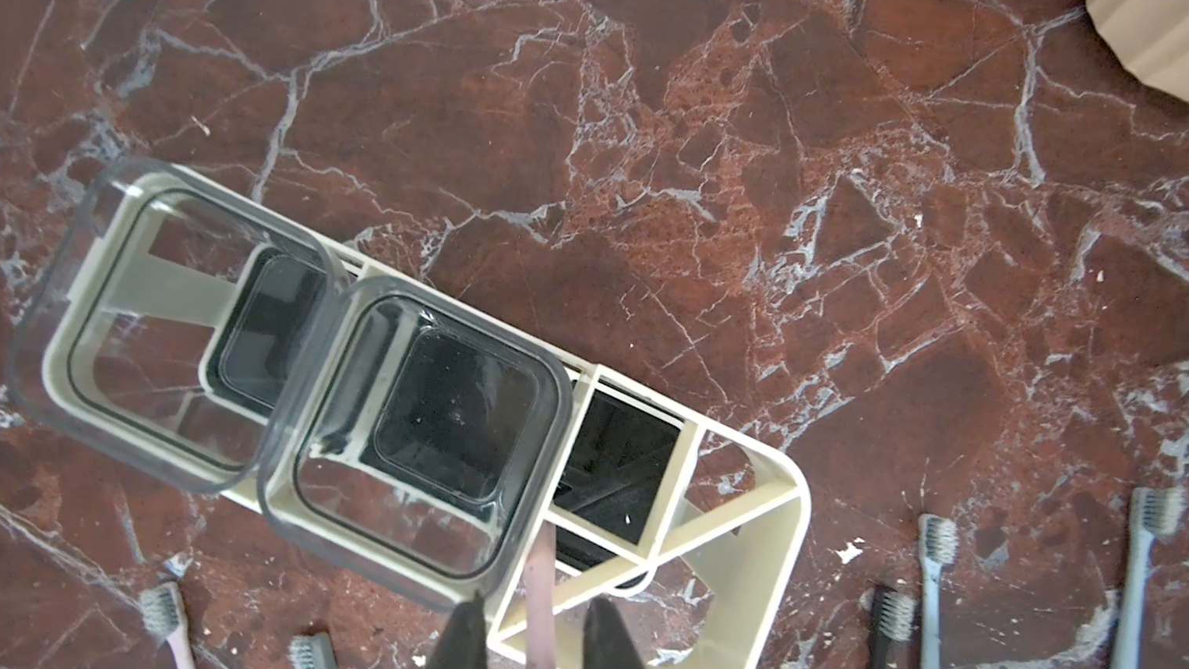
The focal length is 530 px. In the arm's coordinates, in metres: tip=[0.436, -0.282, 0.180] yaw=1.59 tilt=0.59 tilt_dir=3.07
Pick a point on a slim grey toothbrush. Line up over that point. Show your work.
Slim grey toothbrush: at (1153, 504)
Going straight down, the gripper lands at: (534, 627)
Offset right in the image ≈ 0.323 m
Offset up in the image ≈ -0.013 m (measured in the arm's xy plane; from this camera angle, the point appears above the landing spot)
Image right, in the arm's axes = (cos(yaw), sin(yaw)) = (cos(1.59), sin(1.59)) = (-0.019, 1.000)
Image up, in the arm's axes = (-sin(yaw), cos(yaw)) = (-1.000, -0.019)
Move = offset right · image right + offset up · image up = 0.323 · (-0.019, 1.000) + (-0.013) · (-1.000, -0.019) = (0.007, 0.323) m
Goal = tip + move = (0.436, -0.282) + (0.007, 0.323) = (0.443, 0.041) m
Distance to move = √(0.007² + 0.323²) = 0.323 m
Lined up already (within 0.02 m)? 0.323 ≥ 0.02, so no
